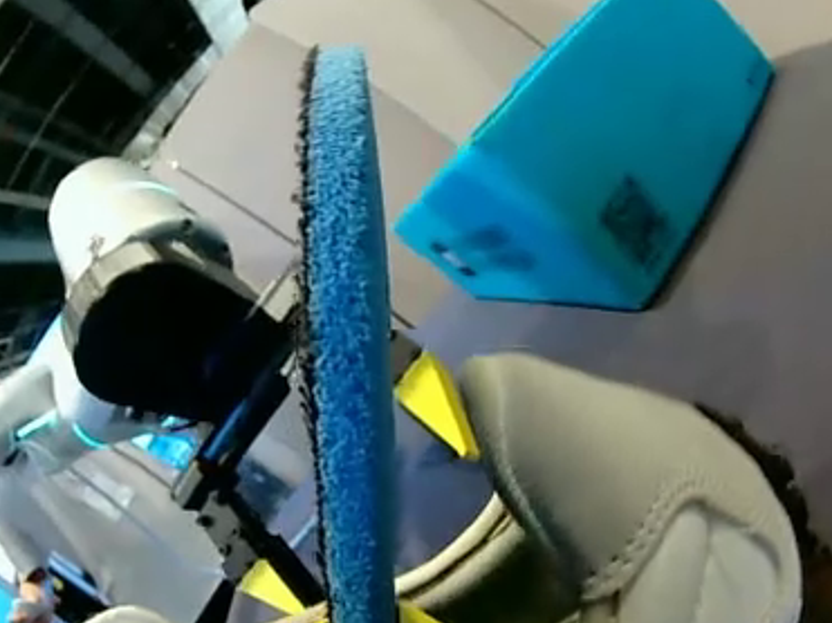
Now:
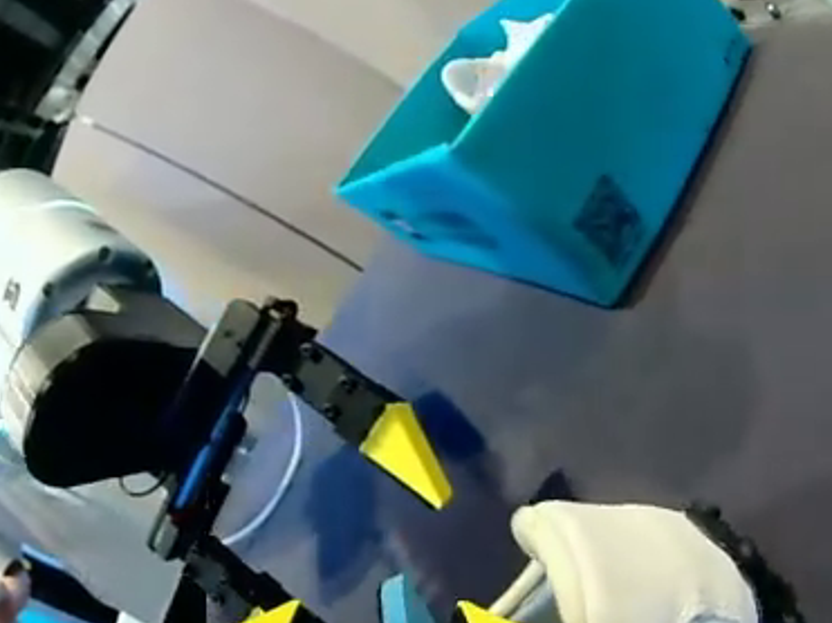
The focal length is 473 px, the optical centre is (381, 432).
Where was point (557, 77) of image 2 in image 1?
[578, 86]
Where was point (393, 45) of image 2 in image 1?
[460, 113]
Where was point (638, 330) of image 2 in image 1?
[664, 328]
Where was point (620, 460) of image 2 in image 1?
hidden
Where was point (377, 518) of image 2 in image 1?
[396, 537]
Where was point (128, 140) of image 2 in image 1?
[210, 186]
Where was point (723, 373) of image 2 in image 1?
[749, 350]
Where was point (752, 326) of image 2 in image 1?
[776, 303]
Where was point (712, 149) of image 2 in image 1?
[738, 163]
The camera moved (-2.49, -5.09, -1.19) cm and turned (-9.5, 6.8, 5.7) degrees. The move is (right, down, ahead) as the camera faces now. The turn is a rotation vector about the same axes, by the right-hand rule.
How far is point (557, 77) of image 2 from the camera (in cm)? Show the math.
Same point in image 1: (578, 86)
Lens distortion: too large to triangulate
Estimated depth ≈ 18.8 cm
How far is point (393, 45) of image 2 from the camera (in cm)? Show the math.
Same point in image 1: (460, 113)
Lens distortion: too large to triangulate
Estimated depth ≈ 125.7 cm
